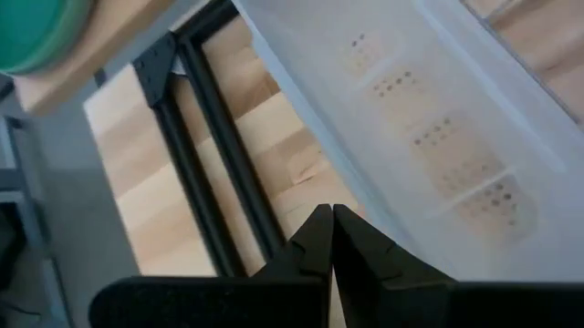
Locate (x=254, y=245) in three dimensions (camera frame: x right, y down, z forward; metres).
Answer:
(-0.039, 0.075, 0.284)

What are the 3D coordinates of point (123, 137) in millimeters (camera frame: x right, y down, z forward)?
(-200, -36, 343)

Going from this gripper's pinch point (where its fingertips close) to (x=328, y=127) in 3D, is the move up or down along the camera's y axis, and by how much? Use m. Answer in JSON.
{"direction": "up", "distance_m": 0.056}

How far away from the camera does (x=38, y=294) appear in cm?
133.6

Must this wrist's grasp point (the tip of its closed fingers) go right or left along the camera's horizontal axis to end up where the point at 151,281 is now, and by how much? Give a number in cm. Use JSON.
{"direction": "left", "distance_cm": 2.7}

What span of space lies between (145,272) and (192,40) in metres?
0.259

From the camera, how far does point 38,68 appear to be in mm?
378

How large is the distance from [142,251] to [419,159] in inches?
12.19

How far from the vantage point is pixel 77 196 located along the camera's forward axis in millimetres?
1326

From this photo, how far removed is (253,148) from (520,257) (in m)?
0.234

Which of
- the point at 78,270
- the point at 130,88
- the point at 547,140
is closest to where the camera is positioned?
the point at 547,140

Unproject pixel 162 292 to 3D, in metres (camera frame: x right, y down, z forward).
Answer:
(-0.016, 0.015, 0.035)

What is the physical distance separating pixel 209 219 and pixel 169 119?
0.369 ft

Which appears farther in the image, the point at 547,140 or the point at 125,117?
the point at 125,117

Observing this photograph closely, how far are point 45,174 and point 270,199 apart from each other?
162.0 cm

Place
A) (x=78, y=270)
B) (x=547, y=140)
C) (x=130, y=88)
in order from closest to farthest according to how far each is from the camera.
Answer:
(x=547, y=140) < (x=130, y=88) < (x=78, y=270)

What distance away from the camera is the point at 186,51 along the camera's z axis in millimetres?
303

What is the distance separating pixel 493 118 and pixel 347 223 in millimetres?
200

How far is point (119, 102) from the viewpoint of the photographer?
13.55 inches

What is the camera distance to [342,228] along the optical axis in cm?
8.3

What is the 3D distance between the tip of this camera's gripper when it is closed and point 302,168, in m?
0.167

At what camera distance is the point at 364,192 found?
0.839 ft

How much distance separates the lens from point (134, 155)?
33.7 cm

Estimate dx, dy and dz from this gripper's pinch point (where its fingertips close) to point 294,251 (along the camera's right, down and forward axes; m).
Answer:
(-0.010, 0.000, -0.042)

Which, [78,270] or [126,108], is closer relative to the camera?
[126,108]

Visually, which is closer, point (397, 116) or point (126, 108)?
point (397, 116)

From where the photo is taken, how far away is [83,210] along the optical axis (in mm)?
1310
